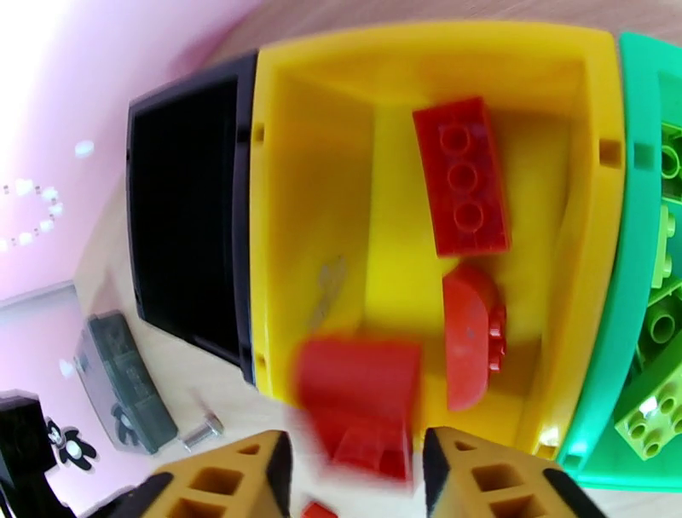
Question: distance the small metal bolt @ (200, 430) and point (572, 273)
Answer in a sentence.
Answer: My estimate is 35.4 cm.

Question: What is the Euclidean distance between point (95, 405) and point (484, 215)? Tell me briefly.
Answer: roughly 70.4 cm

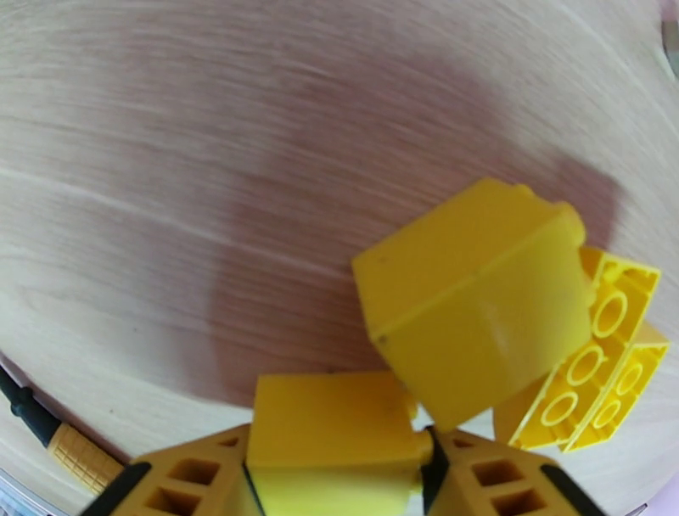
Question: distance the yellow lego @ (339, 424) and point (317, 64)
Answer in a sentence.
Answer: My estimate is 7.9 cm.

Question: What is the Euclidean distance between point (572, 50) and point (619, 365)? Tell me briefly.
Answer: roughly 8.9 cm

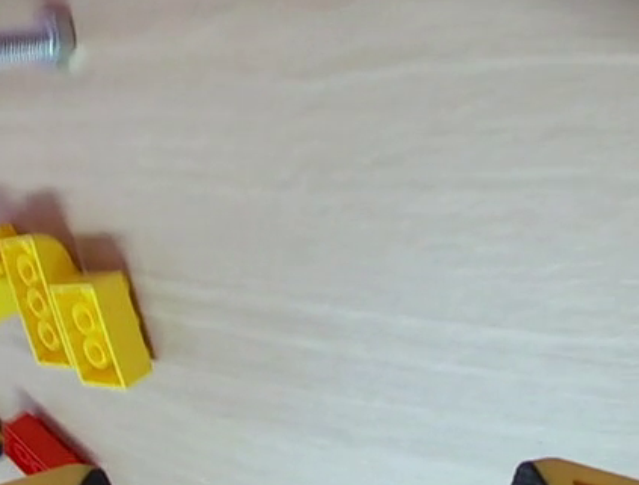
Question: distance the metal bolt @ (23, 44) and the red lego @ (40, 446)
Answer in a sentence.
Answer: My estimate is 23.0 cm.

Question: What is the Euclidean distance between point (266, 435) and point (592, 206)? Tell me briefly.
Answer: roughly 16.2 cm

